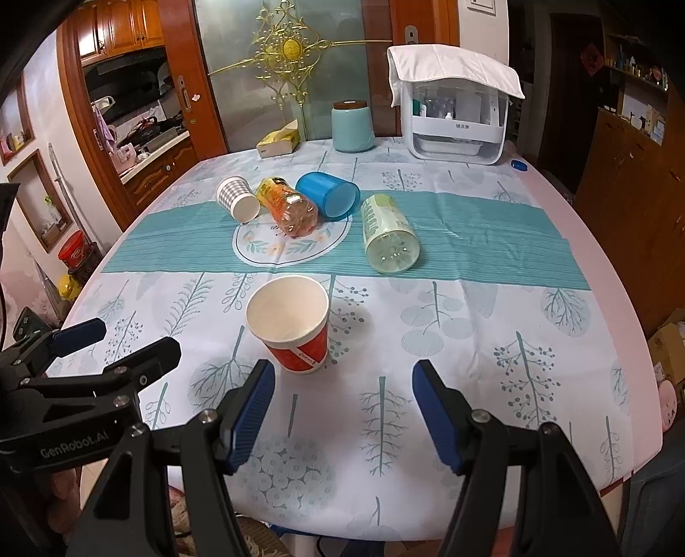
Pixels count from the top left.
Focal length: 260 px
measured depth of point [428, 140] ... 51.5 centimetres
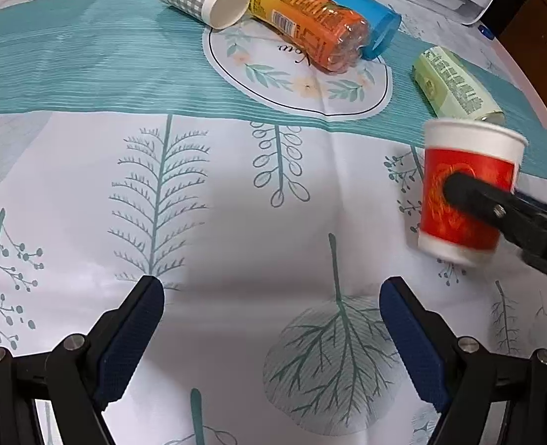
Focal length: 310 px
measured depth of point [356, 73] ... 27.5 centimetres
